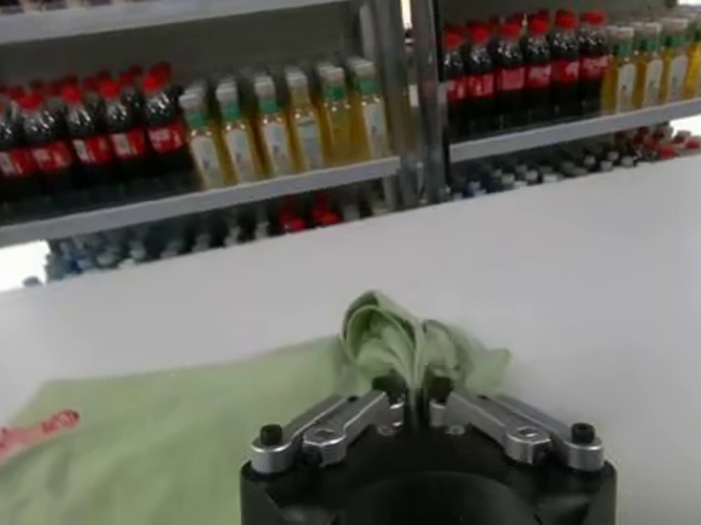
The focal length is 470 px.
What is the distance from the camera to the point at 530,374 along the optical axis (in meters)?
0.291

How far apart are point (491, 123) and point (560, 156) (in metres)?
0.388

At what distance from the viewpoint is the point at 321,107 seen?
3.376 ft

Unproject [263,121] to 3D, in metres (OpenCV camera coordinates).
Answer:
(-0.181, -0.295, 1.005)

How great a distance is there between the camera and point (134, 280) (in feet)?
1.609

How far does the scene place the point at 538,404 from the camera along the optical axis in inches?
10.58

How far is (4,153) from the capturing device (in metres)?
0.946

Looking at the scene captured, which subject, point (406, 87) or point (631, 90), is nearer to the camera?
point (406, 87)

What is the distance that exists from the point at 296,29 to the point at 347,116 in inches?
15.22

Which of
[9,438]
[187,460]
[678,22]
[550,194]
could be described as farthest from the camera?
[678,22]

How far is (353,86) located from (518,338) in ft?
2.791

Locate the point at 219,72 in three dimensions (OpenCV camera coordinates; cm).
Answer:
(-34.1, -49.7, 125.5)

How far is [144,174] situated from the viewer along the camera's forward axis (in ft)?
3.324

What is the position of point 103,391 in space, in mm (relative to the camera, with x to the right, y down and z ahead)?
(-170, 89, 335)

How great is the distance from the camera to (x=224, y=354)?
14.07 inches

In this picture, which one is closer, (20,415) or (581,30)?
(20,415)

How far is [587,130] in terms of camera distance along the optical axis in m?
1.099

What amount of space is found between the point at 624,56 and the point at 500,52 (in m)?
0.316

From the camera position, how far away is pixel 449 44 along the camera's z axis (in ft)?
3.296

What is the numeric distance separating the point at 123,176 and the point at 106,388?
0.783 metres

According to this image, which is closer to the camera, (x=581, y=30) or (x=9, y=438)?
(x=9, y=438)

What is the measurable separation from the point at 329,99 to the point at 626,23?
780mm

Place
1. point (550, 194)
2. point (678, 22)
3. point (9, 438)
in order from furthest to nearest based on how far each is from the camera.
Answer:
point (678, 22)
point (550, 194)
point (9, 438)
